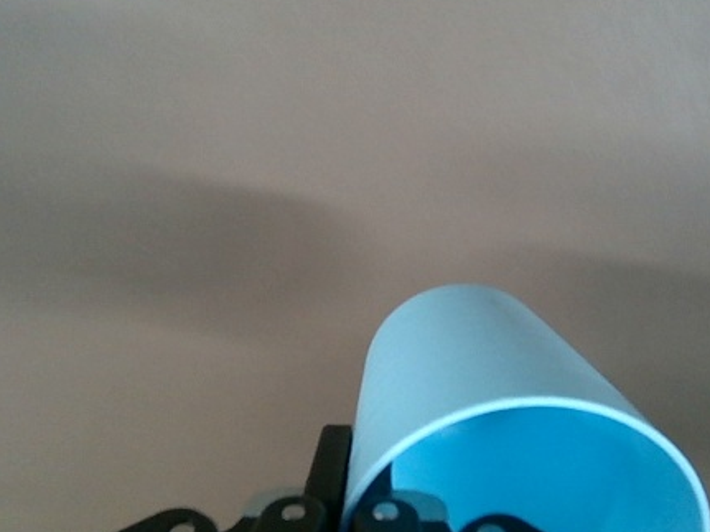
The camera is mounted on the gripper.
[request] Give me the range from the camera to point (579, 38). (Unit: millimetres) No need to be exact.
[reply] 291 mm
[request] In this photo, does point (432, 470) lie less than 500 mm from the point the shot was taken from?
[reply] yes
[request] What's the camera's distance to point (116, 30), in millimetres? No need to be exact.
[reply] 296 mm
[request] How far is point (499, 285) from where the picture was taken, in millimetres? No need to be exact.
[reply] 333 mm
[request] By how much does the camera's distance to point (163, 356) exceed its distance to point (211, 74), in millimetres? No need to be exact.
[reply] 50 mm
[request] Give the depth of point (485, 78) relative to the camera. (Unit: millimetres) No need to be exact.
[reply] 298 mm
[request] Estimate how far point (211, 74) lies from point (579, 38) in the physical scene. (Unit: millimetres) No need to be exact.
[reply] 174 mm
